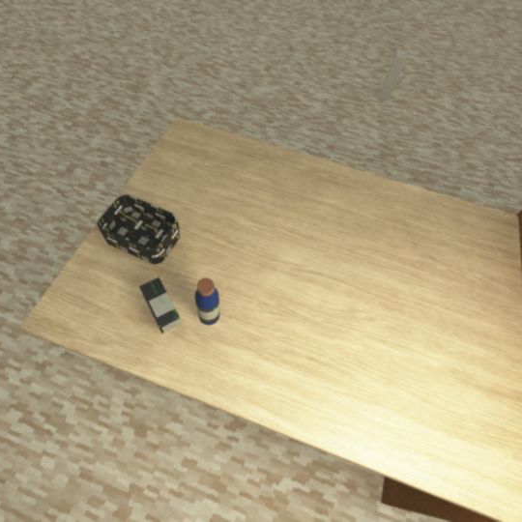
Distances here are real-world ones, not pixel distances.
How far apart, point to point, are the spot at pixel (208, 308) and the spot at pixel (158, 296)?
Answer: 12.5 centimeters
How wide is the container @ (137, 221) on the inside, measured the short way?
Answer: 10.2 centimeters
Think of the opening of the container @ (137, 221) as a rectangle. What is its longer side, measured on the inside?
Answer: 14.9 centimeters
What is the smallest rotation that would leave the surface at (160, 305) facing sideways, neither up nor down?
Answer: 90 degrees
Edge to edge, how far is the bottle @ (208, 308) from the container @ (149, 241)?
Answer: 14.8 centimeters
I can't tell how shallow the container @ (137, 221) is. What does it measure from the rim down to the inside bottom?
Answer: 5.5 centimeters
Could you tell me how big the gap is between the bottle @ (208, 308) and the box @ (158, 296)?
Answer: 3.6 centimeters
